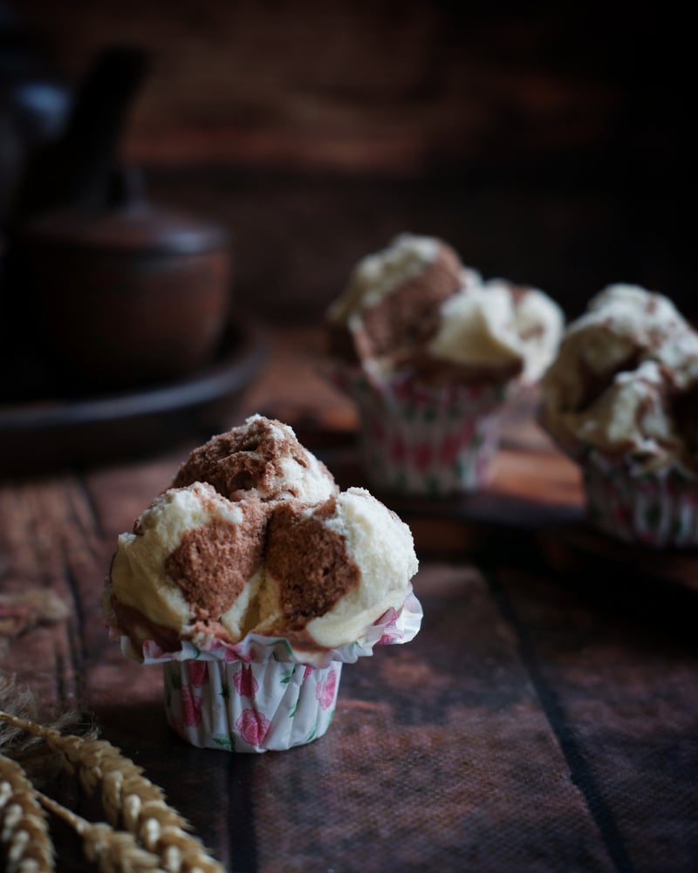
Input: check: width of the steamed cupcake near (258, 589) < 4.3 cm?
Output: no
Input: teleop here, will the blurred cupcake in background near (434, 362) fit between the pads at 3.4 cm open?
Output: no
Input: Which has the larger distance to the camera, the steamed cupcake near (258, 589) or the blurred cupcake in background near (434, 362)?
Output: the blurred cupcake in background
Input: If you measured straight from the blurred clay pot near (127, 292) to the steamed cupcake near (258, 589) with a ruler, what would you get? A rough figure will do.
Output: 22 cm
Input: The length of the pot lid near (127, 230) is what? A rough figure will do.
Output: 7 cm
